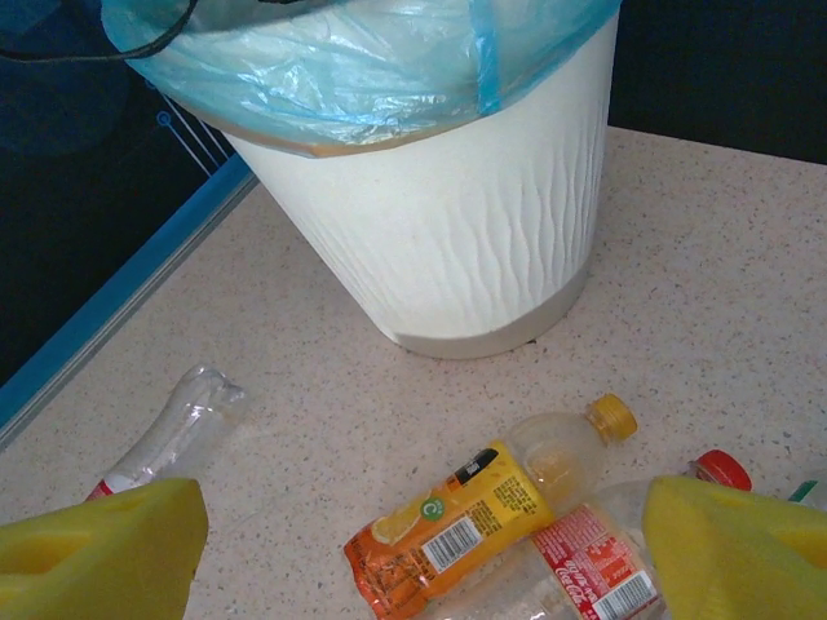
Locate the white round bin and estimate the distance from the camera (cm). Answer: (452, 246), 29.1 cm
